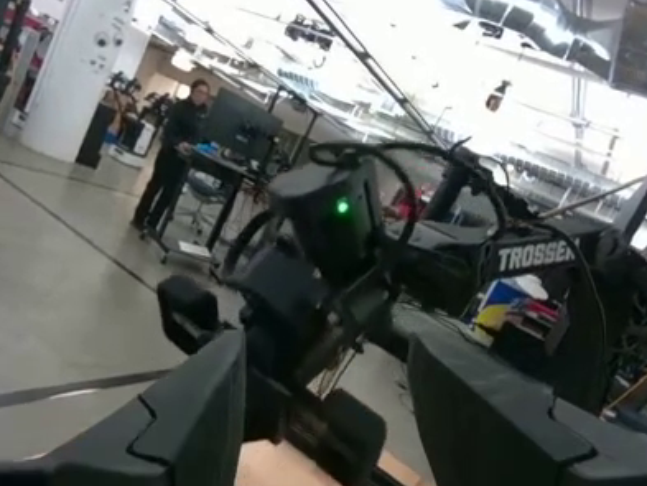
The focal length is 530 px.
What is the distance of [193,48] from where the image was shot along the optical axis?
5309 millimetres

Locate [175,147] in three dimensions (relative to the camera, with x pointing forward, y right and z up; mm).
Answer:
(3995, -1131, 724)

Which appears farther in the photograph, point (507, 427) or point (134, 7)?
point (134, 7)

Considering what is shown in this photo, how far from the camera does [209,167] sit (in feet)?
13.031

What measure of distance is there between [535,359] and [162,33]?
5137mm

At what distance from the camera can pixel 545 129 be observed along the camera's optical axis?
4773 millimetres

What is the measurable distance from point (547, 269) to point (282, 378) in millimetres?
284

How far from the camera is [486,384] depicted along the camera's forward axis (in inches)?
3.18

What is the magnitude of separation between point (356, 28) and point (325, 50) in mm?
408

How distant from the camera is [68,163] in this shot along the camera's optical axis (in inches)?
204.74

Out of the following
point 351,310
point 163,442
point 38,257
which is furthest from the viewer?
point 38,257

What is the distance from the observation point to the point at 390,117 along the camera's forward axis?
519.4 centimetres

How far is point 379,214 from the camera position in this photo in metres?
0.398

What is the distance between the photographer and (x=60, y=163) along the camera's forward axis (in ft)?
17.115

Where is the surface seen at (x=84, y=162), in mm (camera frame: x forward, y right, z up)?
(5212, -2410, 813)

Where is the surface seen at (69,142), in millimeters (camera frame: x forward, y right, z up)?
(4989, -2454, 972)

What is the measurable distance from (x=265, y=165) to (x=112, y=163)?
7.549ft

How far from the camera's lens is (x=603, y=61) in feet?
12.015

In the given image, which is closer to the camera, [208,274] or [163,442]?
[163,442]

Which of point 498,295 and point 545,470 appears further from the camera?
point 498,295

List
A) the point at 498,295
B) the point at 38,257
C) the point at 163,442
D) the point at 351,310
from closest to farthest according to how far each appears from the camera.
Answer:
the point at 163,442
the point at 351,310
the point at 498,295
the point at 38,257

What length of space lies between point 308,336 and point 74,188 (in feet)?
17.162

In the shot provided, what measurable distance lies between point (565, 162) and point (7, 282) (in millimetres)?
4392
